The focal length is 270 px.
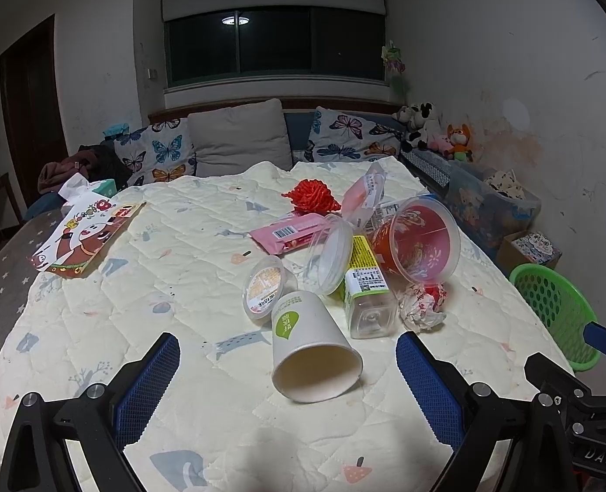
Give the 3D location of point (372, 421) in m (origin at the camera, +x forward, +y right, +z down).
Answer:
(0.183, 0.061, 0.144)

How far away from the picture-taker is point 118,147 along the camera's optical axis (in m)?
1.389

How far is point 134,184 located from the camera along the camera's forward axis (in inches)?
54.89

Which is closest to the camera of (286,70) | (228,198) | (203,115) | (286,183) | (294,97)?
(228,198)

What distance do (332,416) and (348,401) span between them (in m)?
0.020

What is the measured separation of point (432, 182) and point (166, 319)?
58.73 inches

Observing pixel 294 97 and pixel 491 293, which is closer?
pixel 491 293

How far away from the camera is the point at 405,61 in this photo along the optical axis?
1.724 metres

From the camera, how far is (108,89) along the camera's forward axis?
4.336 feet

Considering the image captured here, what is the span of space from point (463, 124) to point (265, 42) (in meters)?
1.804

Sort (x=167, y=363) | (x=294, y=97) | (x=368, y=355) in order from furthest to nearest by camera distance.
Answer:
(x=294, y=97) → (x=368, y=355) → (x=167, y=363)

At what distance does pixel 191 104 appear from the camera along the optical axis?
1.950 metres

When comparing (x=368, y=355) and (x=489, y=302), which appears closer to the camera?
(x=368, y=355)

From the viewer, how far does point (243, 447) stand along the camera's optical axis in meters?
0.163

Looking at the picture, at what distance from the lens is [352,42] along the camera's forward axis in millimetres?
1960

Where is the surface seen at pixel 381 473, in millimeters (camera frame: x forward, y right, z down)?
(143, 64, 172)

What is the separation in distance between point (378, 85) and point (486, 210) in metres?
1.783

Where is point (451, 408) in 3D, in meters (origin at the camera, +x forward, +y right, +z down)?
(0.061, 0.046, 0.048)

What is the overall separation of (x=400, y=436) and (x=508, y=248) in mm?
945

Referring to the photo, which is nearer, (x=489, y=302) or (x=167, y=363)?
(x=167, y=363)

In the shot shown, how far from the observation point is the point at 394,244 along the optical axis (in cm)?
25.0

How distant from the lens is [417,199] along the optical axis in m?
0.252

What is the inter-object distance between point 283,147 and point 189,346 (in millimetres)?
1490
